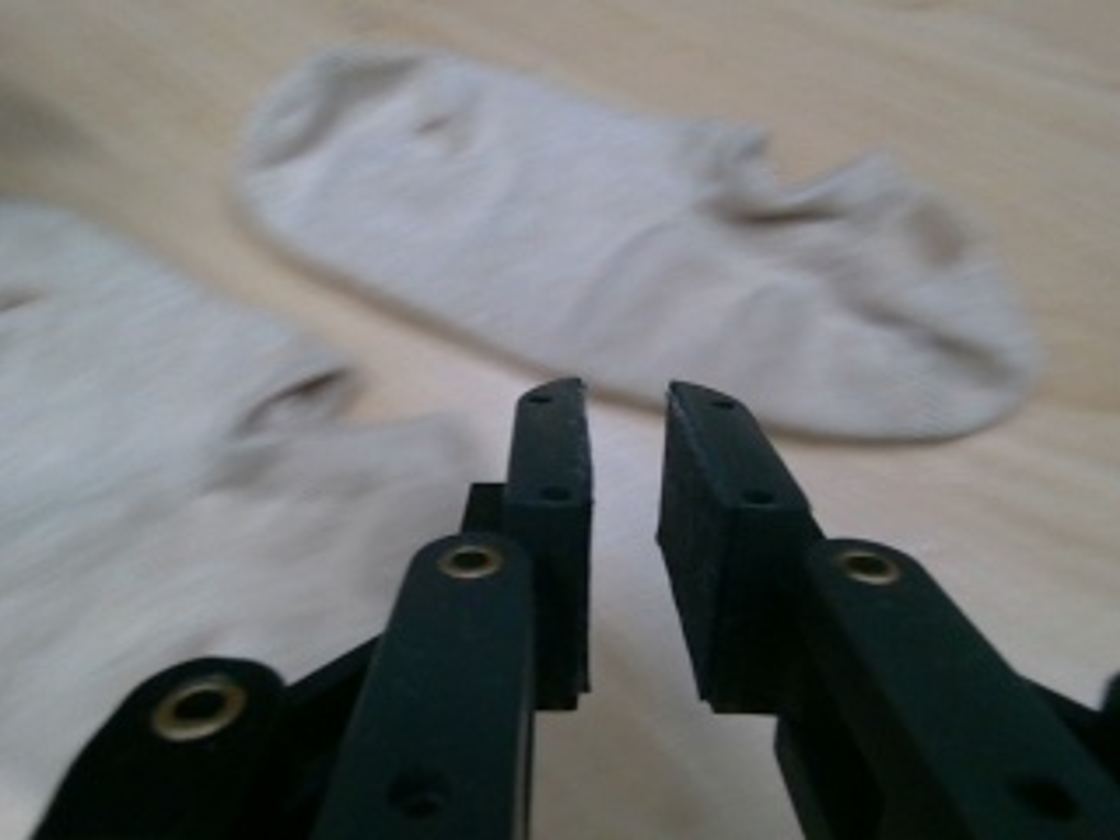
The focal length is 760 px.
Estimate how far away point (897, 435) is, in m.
0.151
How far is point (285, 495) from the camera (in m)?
0.134
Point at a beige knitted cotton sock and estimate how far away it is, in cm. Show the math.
Position in the image: (586, 229)
Edges: (243, 155), (1033, 343)
Size in pixels = √((1033 - 243)² + (343 - 155)²) = 812 px
Physical size ≈ 19.0 cm
Depth = focal length · physical size / size in pixels = 760 · 19.0 / 812 = 17.8 cm
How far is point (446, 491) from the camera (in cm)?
14.0
